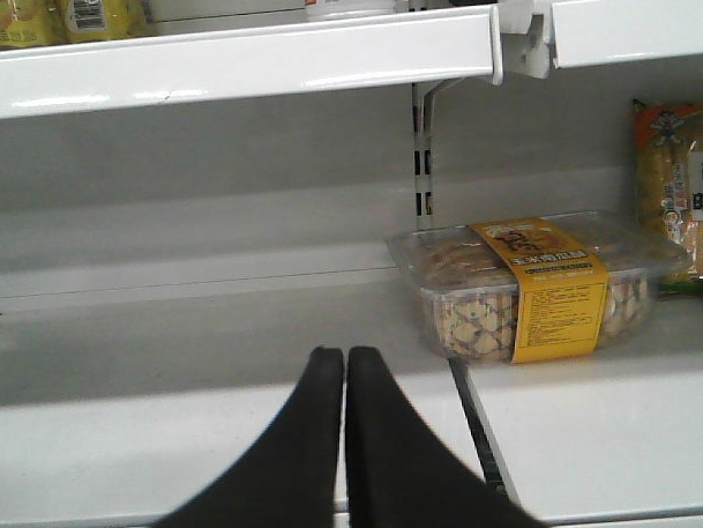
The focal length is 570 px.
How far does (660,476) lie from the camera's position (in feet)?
1.254

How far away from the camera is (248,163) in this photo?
648 mm

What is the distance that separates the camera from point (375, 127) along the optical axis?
630mm

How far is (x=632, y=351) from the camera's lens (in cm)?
51.5

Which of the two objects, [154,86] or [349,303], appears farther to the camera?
[349,303]

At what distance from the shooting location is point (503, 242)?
53.2 cm

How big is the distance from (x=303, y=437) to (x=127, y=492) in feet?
1.286

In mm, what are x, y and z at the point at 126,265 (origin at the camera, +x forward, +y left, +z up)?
(699, 275, -1)

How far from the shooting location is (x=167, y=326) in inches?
25.31

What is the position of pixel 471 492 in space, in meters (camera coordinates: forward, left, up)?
(0.069, -0.014, -0.027)

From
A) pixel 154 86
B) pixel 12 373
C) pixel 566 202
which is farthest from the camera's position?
pixel 566 202

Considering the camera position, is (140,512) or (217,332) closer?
(140,512)

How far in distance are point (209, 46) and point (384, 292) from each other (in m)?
0.435

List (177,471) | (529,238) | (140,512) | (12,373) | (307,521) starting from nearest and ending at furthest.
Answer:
1. (307,521)
2. (140,512)
3. (177,471)
4. (529,238)
5. (12,373)

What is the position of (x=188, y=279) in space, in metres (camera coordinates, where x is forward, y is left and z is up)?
(0.703, 0.200, -0.019)

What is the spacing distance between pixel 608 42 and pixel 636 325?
0.347 meters

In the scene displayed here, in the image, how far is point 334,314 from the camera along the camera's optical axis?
63.2 cm

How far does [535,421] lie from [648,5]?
1.004 ft

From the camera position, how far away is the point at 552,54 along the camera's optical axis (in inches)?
9.89

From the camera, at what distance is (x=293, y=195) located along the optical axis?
66.2cm

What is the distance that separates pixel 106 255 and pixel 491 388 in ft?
1.569

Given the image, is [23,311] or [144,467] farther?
[23,311]

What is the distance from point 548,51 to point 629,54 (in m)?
0.033
